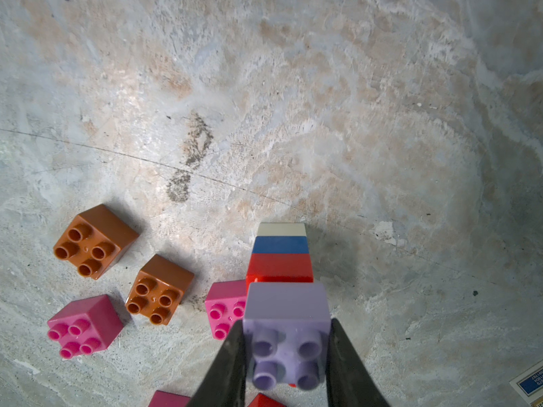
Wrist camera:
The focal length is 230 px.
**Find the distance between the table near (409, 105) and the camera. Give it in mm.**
132

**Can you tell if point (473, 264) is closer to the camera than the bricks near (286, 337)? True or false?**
false

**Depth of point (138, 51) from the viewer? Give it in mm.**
131

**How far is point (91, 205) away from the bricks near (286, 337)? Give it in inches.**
6.2

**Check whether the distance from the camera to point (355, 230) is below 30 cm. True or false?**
true

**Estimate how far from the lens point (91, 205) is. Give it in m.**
0.162

